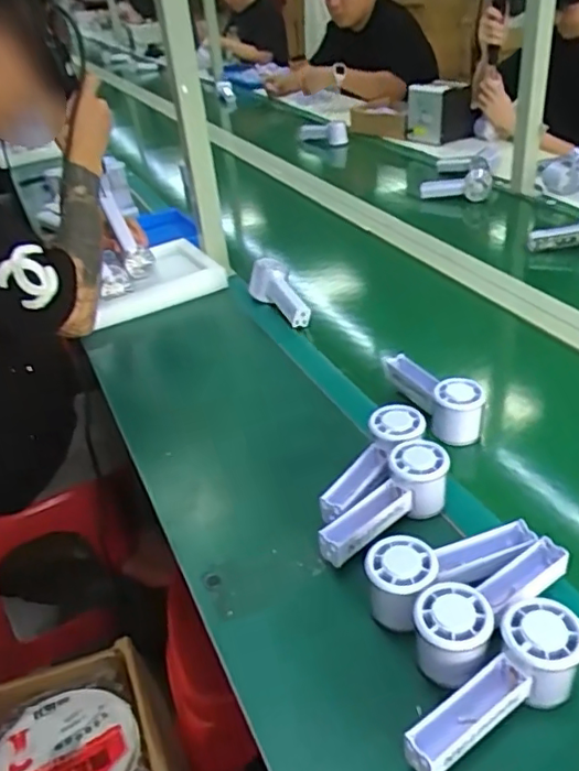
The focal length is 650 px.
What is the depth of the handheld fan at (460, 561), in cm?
56.0
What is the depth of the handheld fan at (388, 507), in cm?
62.0
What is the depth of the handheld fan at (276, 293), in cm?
103.7
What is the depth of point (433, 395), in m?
0.758
